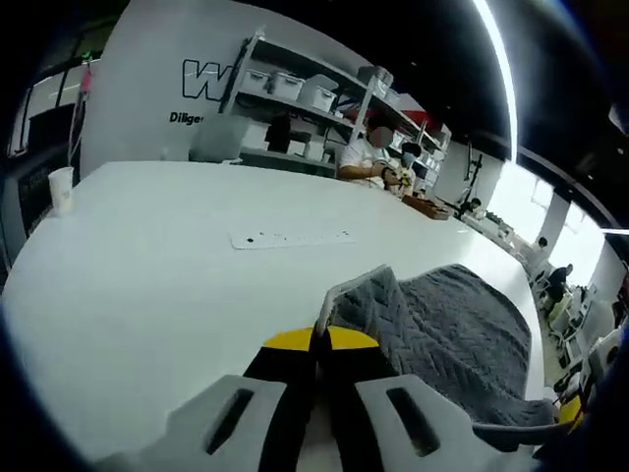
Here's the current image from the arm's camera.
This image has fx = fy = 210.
In this photo, does pixel (448, 183) lie less than 1000cm from the point the shot was taken from? Yes or no?
Answer:
Yes
Estimate the distance that separates pixel (268, 71) and pixel (355, 239).
Answer:
276.6cm or so.
Tell me the distance from the viewpoint to pixel (142, 238).
Answer:
Estimated at 23.8cm.
What depth would a depth sensor at the camera report for pixel (436, 371)?
Answer:
Maybe 17.4cm.
How far away does pixel (268, 71) sit from the point where this was shot?
Answer:
Depth: 204.3cm.
How far is pixel (355, 239) from where the picture was taken?
Answer:
Estimated at 47.3cm.
